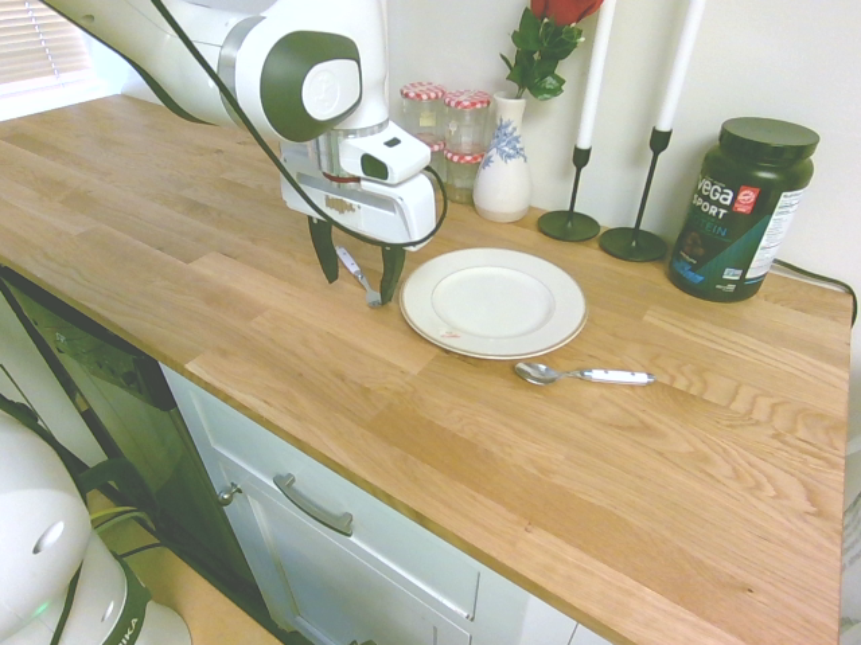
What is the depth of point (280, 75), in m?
0.398
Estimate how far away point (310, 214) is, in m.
0.626
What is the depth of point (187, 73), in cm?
43.3
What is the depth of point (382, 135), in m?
0.531
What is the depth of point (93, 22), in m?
0.375
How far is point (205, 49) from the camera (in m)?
0.420
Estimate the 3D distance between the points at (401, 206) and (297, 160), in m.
0.145
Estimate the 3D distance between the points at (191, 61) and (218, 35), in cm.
3.2
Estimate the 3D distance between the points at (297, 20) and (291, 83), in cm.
5.5
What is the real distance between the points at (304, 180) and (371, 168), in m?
0.123
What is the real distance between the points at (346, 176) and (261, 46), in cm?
16.7
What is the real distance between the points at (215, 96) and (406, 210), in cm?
19.7
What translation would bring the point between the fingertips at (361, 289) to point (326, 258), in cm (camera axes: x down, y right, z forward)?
-3.8, -4.3, -1.2
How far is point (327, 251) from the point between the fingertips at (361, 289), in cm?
6.4
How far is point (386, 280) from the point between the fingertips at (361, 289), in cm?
6.5
